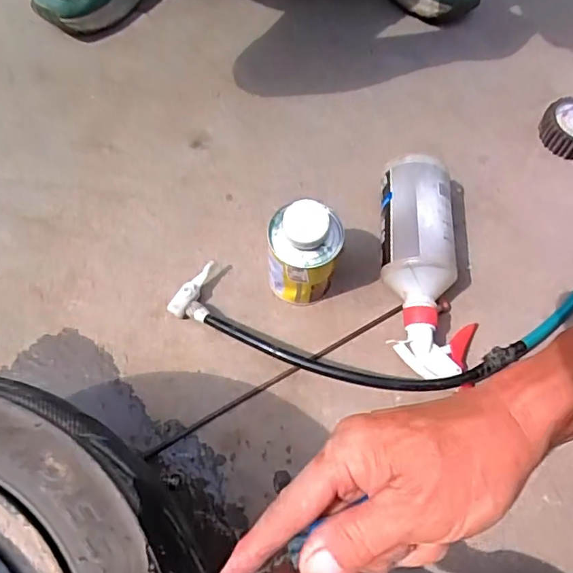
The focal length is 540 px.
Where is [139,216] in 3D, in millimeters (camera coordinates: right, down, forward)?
(-153, -73, 563)

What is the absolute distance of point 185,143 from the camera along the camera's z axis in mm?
582

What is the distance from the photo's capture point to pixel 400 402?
1.617 feet

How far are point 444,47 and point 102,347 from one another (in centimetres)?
54.0

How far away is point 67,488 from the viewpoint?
27.7cm

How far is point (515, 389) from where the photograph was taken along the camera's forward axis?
0.271 meters

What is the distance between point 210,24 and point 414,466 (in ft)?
1.958

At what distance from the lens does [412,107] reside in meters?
0.624

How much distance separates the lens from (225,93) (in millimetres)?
615

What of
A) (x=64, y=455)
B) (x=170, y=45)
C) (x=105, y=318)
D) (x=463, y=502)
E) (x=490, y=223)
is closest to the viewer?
(x=463, y=502)

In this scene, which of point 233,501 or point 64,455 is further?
point 233,501

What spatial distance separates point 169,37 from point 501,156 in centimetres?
42.3

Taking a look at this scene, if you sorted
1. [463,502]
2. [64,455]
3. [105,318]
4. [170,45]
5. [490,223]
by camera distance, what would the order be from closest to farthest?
[463,502] < [64,455] < [105,318] < [490,223] < [170,45]

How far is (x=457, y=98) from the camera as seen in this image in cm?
62.8

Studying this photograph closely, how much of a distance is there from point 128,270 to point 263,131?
0.209 m

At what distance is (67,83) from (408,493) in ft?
1.916

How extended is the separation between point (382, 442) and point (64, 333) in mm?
351

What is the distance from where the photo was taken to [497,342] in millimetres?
510

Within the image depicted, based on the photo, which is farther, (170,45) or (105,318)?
(170,45)

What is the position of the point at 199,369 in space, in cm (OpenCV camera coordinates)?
(-7.9, 7.5, 50.0)

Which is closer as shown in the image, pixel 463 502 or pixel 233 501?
pixel 463 502

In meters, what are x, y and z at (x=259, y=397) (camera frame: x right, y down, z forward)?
(-0.023, 0.099, 0.491)

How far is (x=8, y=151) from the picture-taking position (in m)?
0.579
